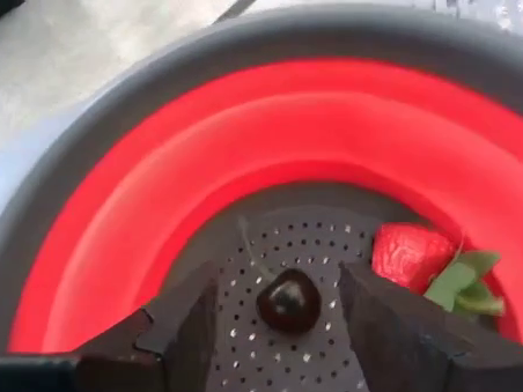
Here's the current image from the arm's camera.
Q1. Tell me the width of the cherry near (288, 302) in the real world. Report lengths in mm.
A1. ~24 millimetres

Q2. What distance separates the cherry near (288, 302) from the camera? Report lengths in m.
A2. ~0.152 metres

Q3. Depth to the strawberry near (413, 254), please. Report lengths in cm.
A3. ~13.3 centimetres

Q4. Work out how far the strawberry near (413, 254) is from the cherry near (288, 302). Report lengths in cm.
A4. ~5.1 centimetres

